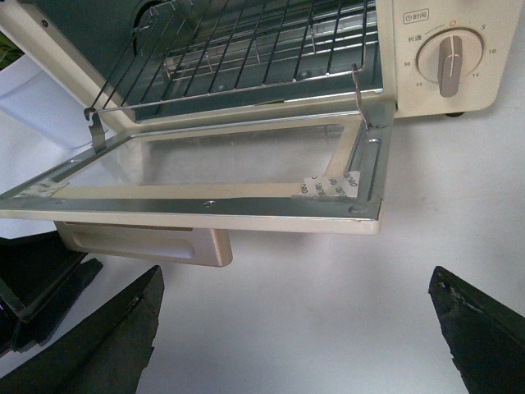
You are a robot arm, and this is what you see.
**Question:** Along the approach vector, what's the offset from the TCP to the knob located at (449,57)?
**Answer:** roughly 0.126 meters

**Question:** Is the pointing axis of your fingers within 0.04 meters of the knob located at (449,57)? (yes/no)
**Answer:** no

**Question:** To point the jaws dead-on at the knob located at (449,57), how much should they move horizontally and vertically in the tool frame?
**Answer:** right 0.098 meters and up 0.048 meters

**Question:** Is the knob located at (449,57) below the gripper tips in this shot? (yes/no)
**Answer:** no

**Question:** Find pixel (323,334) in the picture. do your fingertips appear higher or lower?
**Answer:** higher

